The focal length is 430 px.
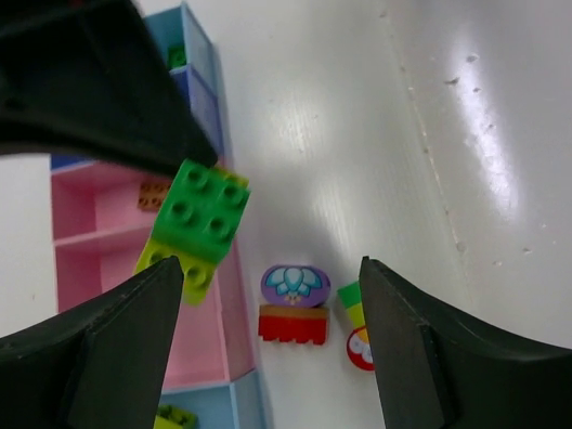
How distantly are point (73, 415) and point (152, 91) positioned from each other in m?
0.146

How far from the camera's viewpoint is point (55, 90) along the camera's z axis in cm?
17.4

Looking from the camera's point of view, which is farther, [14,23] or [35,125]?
[35,125]

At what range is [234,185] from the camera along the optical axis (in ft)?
0.582

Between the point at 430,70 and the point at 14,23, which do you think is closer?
the point at 14,23

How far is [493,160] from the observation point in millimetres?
398

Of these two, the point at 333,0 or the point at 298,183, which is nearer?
the point at 298,183

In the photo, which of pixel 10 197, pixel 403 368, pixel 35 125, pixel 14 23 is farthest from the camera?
pixel 10 197

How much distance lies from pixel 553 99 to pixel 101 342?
444 mm

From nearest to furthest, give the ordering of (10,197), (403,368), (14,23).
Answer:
(403,368)
(14,23)
(10,197)

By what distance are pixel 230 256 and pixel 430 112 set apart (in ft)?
0.803

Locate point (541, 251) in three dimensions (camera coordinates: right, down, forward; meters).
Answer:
(0.228, 0.033, 0.375)

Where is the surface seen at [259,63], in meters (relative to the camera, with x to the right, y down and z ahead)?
(-0.030, -0.171, 0.482)

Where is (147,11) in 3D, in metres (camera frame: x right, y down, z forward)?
(-0.173, -0.255, 0.531)

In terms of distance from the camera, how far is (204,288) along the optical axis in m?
0.178

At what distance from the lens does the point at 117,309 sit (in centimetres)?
9.9

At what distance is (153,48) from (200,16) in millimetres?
367

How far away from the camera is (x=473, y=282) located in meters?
0.385

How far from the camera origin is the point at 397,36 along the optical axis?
0.444 meters

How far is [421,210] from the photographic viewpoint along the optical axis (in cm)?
41.0

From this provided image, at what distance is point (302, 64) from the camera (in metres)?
0.469

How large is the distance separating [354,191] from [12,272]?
1.357 feet

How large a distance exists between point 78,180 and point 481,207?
0.408m
